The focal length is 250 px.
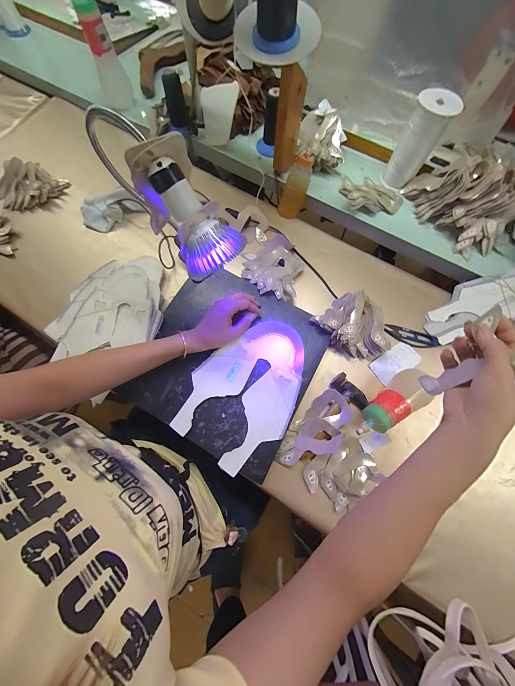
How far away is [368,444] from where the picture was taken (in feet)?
1.441

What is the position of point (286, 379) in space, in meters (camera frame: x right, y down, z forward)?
(0.050, 0.063, 0.443)

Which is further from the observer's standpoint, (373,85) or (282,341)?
(373,85)

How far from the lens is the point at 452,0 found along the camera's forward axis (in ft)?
1.454

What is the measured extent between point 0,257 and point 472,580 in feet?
3.410

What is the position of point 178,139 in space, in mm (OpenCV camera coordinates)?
(-83, -214, 266)

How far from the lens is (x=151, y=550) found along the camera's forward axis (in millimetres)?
213

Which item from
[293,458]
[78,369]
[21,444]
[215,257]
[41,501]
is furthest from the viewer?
[293,458]

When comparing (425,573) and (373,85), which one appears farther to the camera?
(373,85)

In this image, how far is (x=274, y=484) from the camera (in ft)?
1.364

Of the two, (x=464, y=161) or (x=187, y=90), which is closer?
(x=464, y=161)

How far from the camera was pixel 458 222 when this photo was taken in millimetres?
518

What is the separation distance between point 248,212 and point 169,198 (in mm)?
309

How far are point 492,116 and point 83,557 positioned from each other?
99.5cm

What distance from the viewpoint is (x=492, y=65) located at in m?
0.505

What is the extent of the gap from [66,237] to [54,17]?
2.542 feet

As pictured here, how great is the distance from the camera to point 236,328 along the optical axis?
17.80 inches

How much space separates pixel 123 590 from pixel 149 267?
0.496 metres

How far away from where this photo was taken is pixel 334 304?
497 mm

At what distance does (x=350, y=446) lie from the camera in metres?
0.437

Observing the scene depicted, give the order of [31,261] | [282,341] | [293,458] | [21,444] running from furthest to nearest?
[31,261]
[282,341]
[293,458]
[21,444]

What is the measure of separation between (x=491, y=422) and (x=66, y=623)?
0.356m

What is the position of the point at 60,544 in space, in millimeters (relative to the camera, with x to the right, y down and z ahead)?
(-138, 141, 177)
